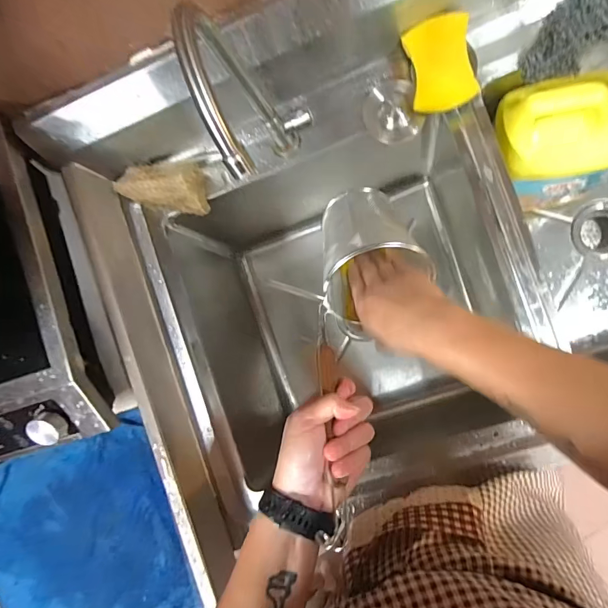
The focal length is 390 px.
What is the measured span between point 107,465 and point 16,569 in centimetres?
24.0

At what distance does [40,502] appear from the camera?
0.640 meters

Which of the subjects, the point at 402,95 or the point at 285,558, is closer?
the point at 285,558

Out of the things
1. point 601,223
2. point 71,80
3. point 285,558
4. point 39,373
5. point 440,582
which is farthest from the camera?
point 601,223

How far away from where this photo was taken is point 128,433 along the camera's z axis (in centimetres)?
59.7

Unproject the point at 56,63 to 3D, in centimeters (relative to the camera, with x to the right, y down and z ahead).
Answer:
(-29.6, -28.9, 54.2)

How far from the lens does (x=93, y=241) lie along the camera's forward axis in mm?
587

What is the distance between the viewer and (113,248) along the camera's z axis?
0.587 meters

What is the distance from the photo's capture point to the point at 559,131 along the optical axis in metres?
0.523

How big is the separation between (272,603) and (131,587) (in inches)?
16.19

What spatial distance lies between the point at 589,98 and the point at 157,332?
0.662 metres

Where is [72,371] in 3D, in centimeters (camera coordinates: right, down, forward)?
(-28.3, 8.7, 51.8)

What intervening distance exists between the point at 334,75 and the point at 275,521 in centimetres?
55.4

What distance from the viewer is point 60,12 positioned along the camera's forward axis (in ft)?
1.573

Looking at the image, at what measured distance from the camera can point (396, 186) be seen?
2.665ft

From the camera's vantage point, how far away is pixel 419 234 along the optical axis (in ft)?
2.682

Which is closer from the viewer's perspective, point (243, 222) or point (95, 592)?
point (95, 592)

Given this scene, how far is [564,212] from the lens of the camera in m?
0.735

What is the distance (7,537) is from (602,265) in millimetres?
1142

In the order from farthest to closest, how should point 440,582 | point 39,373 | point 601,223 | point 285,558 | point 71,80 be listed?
point 601,223 > point 71,80 > point 39,373 > point 285,558 > point 440,582

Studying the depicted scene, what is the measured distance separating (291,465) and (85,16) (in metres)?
0.530

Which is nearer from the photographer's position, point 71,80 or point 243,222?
point 71,80

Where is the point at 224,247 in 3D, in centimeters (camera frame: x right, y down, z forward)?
(-15.5, -11.2, 83.3)
